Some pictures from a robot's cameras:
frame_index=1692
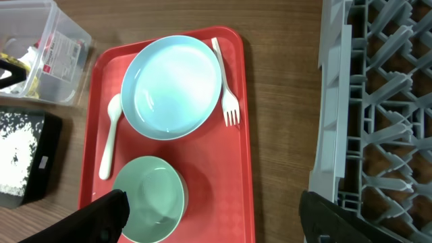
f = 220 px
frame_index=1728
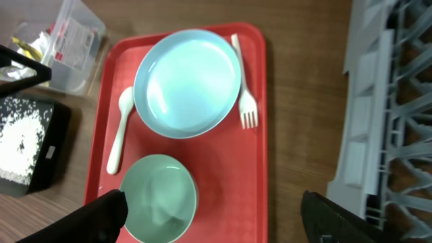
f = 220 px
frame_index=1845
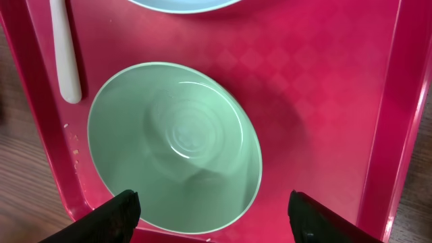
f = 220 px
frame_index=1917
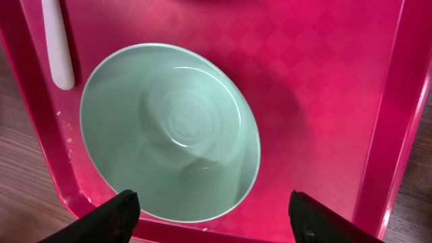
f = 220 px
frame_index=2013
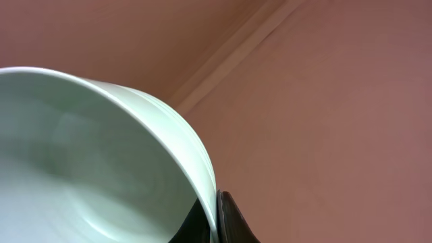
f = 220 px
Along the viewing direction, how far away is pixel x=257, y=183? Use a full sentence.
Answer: Seen from the camera, pixel x=257, y=183 lies at a depth of 14.6 inches.
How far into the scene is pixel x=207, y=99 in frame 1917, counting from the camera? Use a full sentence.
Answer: The camera sees pixel x=207, y=99 in frame 1917 at a depth of 6.5 inches.
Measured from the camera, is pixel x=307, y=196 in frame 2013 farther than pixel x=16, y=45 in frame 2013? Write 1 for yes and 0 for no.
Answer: 1
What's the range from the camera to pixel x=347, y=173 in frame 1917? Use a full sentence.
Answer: The depth of pixel x=347, y=173 in frame 1917 is 6.3 inches.
